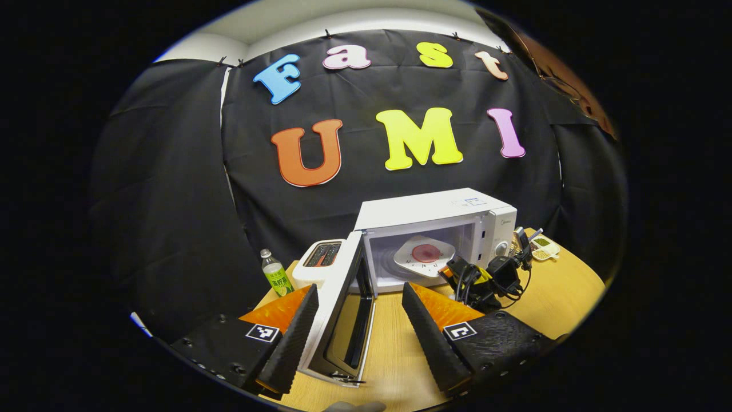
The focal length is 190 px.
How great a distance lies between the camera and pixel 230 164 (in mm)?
611

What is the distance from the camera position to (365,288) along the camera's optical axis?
411 mm

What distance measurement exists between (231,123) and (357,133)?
0.59m

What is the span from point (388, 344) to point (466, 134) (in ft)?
2.85

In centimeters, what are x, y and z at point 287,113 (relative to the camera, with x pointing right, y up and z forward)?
(-32.5, 45.5, 62.0)

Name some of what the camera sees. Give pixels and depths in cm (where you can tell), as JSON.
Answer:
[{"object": "food", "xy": [426, 253]}, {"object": "microwave", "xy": [434, 229], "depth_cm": 36.6}]

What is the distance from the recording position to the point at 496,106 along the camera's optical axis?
1.879 ft

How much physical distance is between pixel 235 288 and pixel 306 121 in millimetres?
878

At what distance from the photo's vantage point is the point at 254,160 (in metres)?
0.64

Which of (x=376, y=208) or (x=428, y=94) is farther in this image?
(x=428, y=94)

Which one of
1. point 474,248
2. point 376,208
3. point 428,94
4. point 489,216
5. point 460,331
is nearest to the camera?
point 460,331

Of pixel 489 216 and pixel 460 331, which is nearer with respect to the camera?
pixel 460 331

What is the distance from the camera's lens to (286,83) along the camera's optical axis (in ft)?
1.89

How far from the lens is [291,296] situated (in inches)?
4.42

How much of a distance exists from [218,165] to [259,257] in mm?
517

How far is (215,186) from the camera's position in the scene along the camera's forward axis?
1.826 feet

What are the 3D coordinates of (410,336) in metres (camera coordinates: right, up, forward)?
(0.098, -0.314, 0.296)

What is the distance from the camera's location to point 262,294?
27.72 inches
